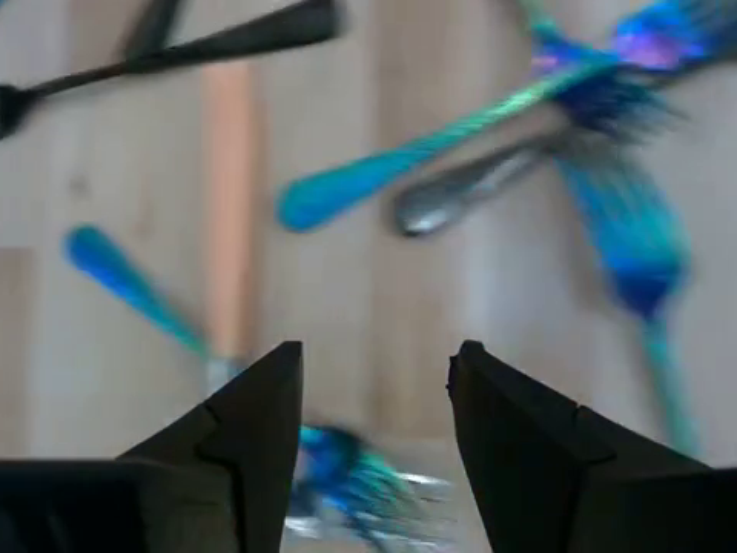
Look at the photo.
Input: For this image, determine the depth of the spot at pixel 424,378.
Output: approximately 18.8 centimetres
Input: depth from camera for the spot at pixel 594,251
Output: approximately 19.3 centimetres
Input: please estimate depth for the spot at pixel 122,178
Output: approximately 20.3 centimetres
